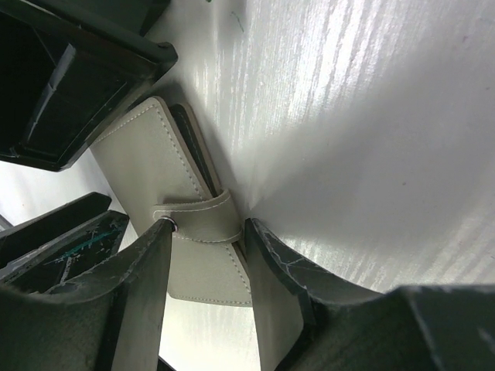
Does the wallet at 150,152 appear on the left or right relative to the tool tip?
left
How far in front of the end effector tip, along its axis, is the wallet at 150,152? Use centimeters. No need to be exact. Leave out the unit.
3
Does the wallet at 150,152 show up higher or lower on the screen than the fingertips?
higher
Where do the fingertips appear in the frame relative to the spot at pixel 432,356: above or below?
above
